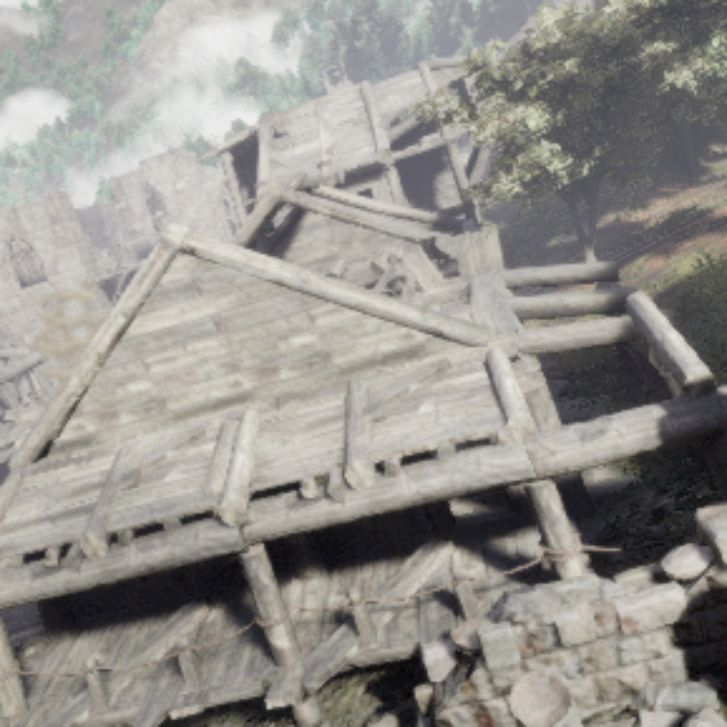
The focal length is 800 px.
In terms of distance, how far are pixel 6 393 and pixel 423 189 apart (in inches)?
748

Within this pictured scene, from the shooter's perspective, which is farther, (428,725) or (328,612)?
(328,612)

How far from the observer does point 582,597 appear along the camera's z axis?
9.29m

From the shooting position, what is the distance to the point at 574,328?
42.3 feet

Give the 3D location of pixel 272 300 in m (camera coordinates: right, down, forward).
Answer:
(-1.50, -1.05, 12.97)

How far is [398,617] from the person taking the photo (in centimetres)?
1220

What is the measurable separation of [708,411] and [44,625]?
11.5m

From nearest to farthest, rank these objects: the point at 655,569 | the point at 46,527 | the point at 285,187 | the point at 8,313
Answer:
the point at 655,569 → the point at 46,527 → the point at 285,187 → the point at 8,313

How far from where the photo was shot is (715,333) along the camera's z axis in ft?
54.4

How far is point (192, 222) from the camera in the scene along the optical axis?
2573 inches

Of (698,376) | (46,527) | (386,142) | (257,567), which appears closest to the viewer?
(698,376)

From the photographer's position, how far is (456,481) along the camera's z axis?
11.1 meters

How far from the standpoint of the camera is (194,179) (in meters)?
64.8

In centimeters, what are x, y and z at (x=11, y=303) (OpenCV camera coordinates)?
(-1920, -336, 4252)

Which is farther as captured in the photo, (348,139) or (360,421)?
(348,139)

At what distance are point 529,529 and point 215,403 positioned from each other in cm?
560

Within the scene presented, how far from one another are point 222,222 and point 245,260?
5460 cm

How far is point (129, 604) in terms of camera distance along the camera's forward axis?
14321 millimetres

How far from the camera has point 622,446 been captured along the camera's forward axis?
35.3 ft

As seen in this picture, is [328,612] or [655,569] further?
[328,612]

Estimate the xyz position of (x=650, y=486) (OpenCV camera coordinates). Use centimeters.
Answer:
(450, 192, 1312)

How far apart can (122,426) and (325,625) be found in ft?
16.0

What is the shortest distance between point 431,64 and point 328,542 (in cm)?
2454
